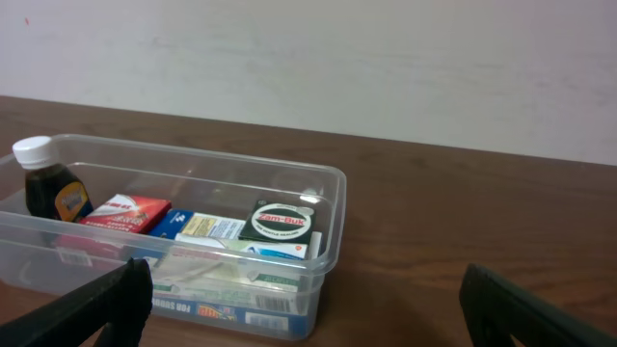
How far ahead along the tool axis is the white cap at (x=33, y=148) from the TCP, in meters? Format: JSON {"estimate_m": 0.193}
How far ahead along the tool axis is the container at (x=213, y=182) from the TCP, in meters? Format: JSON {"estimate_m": 0.234}
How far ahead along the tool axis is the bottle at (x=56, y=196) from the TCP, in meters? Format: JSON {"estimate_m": 0.193}
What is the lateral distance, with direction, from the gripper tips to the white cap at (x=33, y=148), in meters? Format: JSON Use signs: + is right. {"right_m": -0.250}
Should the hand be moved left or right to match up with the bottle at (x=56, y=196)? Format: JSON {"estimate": "left"}
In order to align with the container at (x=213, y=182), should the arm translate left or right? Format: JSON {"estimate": "left"}
